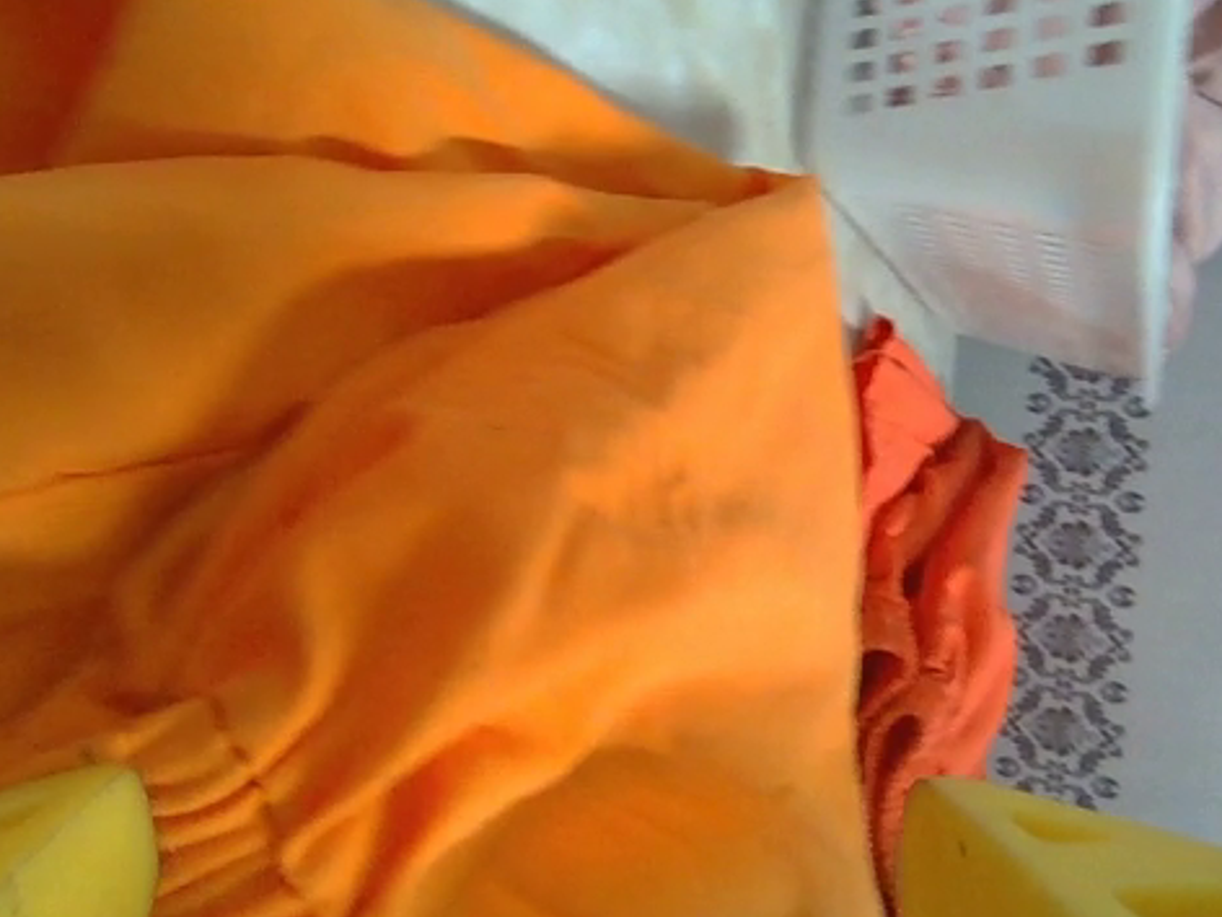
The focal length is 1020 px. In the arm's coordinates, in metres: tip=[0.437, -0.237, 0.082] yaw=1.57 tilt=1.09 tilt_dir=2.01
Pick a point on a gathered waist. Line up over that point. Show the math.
Gathered waist: pixel (221, 858)
Where the gripper would land: (332, 775)
Gap right in the image ≈ -0.009 m
Gap up in the image ≈ -0.007 m
Image right, in the arm's axes = (cos(yaw), sin(yaw)) = (cos(1.57), sin(1.57)) = (0.001, 1.000)
Image up, in the arm's axes = (-sin(yaw), cos(yaw)) = (-1.000, 0.001)
Move = gap right * image right + gap up * image up = -0.009 * (0.001, 1.000) + (-0.007) * (-1.000, 0.001) = (0.007, -0.009) m
New position = tip + move = (0.437, -0.237) + (0.007, -0.009) = (0.444, -0.246) m
Distance to move = sqrt(0.007^2 + (-0.009)^2) = 0.011 m
Lined up before the move (within 0.02 m)? 0.011 < 0.02, so yes
